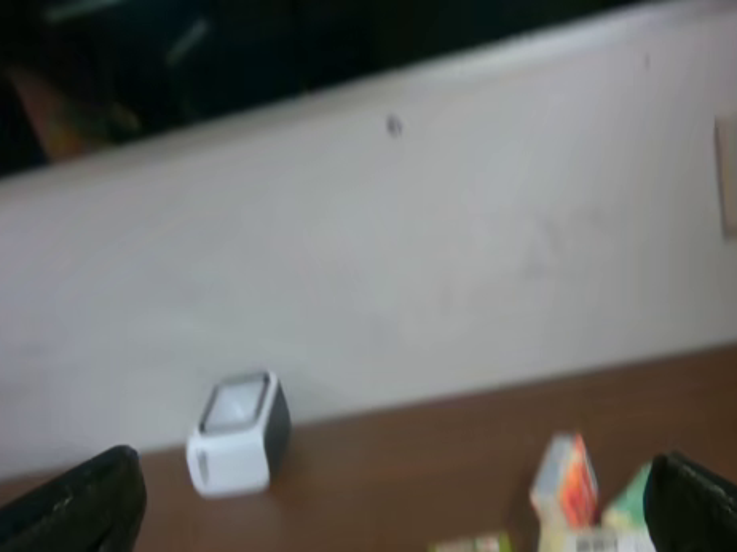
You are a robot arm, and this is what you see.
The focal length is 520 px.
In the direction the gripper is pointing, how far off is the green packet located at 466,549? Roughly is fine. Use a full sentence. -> The approach depth from the fingertips to the green packet located at 466,549 is about 16cm.
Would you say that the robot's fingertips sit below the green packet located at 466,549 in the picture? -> No.
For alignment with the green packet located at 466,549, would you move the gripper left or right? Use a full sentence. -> To grasp the green packet located at 466,549, the jaws have to slide right.
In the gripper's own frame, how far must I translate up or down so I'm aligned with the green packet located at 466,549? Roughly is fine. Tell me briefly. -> You'd move 22cm down.
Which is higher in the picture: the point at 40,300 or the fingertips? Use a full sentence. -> In the picture, the point at 40,300 appears higher than the fingertips.
